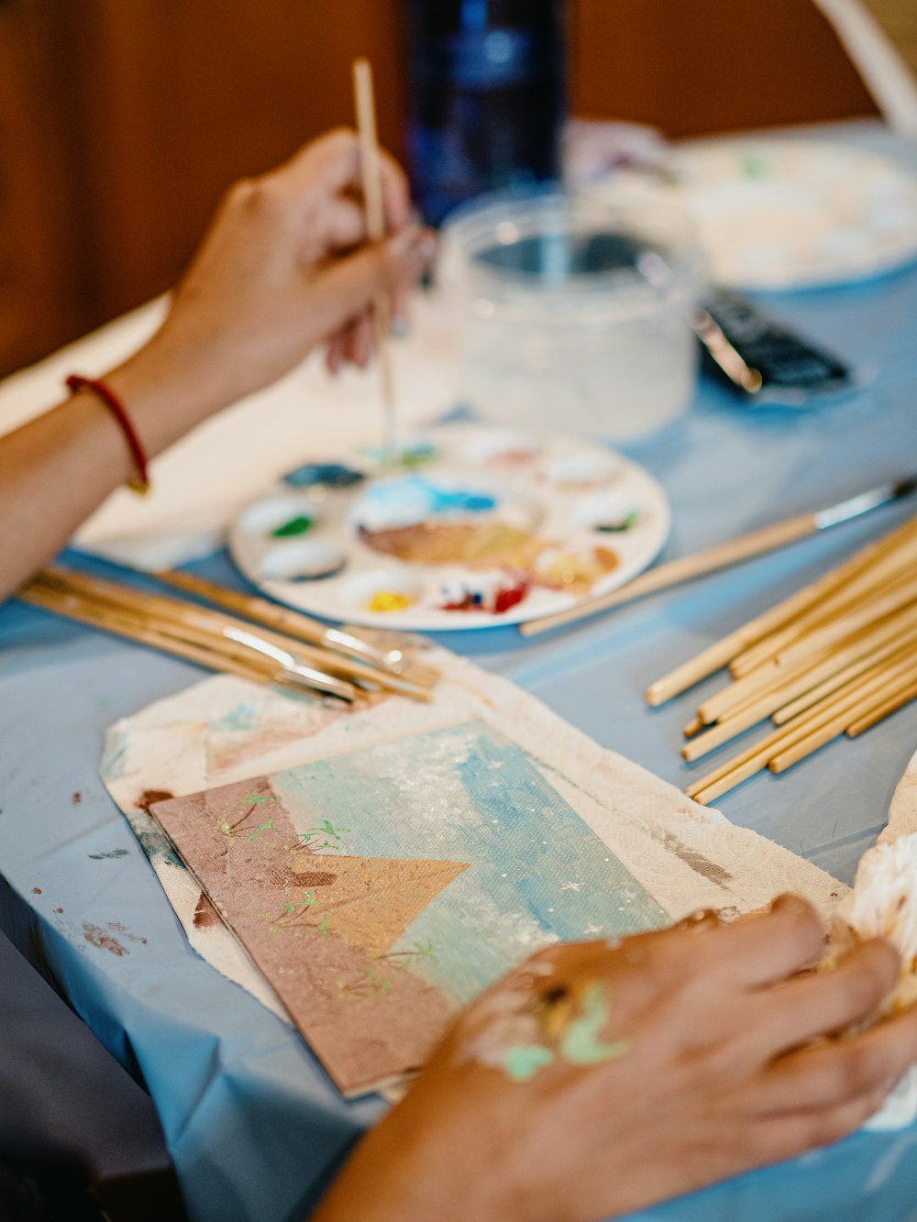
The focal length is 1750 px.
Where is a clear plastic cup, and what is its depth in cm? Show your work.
Location: (575, 309)
Endpoints: (446, 224), (692, 385)
Size in the image = √((692 − 446)² + (385 − 224)²) = 294 px
True size ≈ 12.7 cm
Distance = focal length × true size / size in the image = 1750 × 12.7 / 294 = 75.6 cm
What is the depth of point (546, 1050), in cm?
45.5
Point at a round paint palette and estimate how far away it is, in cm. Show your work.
Location: (453, 531)
Endpoints: (233, 549), (666, 512)
Size in the image = √((666 − 233)² + (549 − 512)²) = 435 px
True size ≈ 16.8 cm
Distance = focal length × true size / size in the image = 1750 × 16.8 / 435 = 67.6 cm
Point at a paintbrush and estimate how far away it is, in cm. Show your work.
Location: (376, 235)
Endpoints: (361, 59), (394, 458)
Size in the image = √((394 − 361)² + (458 − 59)²) = 400 px
True size ≈ 16.0 cm
Distance = focal length × true size / size in the image = 1750 × 16.0 / 400 = 70.0 cm
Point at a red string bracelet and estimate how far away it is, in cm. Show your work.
Location: (123, 422)
Endpoints: (80, 374), (149, 490)
Size in the image = √((149 − 80)² + (490 − 374)²) = 135 px
True size ≈ 5.1 cm
Distance = focal length × true size / size in the image = 1750 × 5.1 / 135 = 66.1 cm
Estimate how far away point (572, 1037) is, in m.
0.456
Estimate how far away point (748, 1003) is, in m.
0.459
